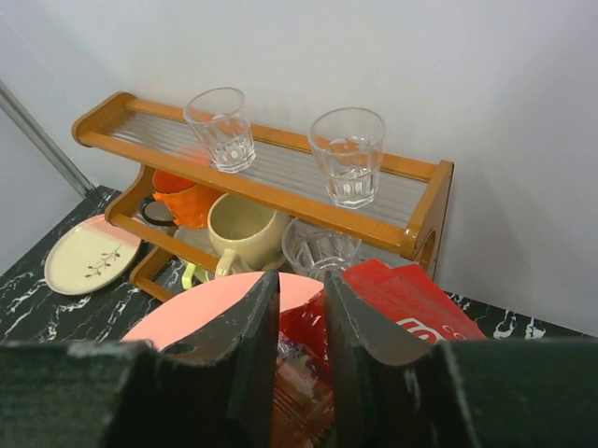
- side shift to align with the red bag seen at (x=402, y=293): 1.7 inches right
